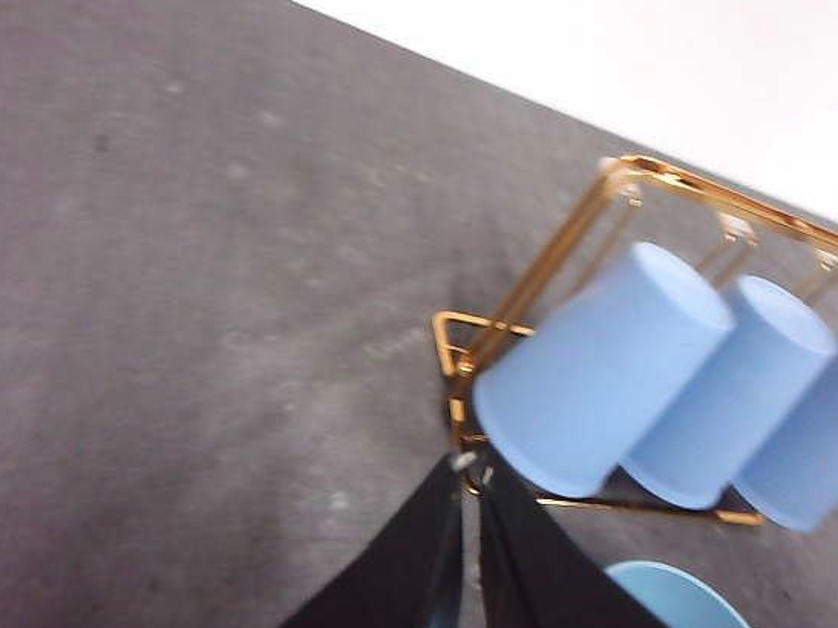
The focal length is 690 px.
Approach-axis distance from fingertips to the bowl near (690, 619), please.
Answer: approx. 15 cm
In this image, how far are the gripper's fingertips from the cup near (601, 372)?
Answer: approx. 19 cm
sideways + vertical offset from gripper axis to the bowl near (690, 619)
Answer: 10 cm to the right, then 18 cm down
